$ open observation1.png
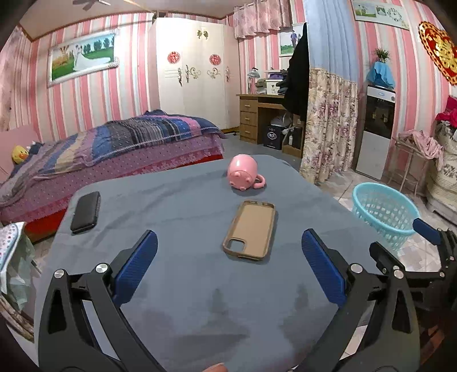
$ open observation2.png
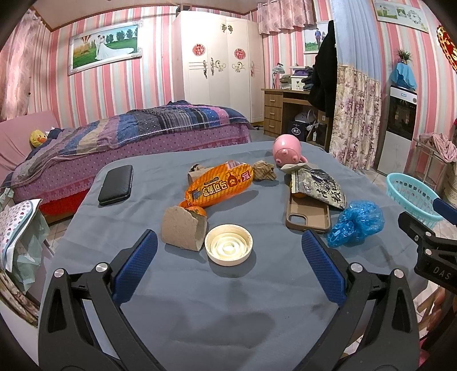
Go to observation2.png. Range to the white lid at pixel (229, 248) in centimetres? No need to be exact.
22 centimetres
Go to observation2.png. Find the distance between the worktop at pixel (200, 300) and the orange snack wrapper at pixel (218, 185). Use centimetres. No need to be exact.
21 centimetres
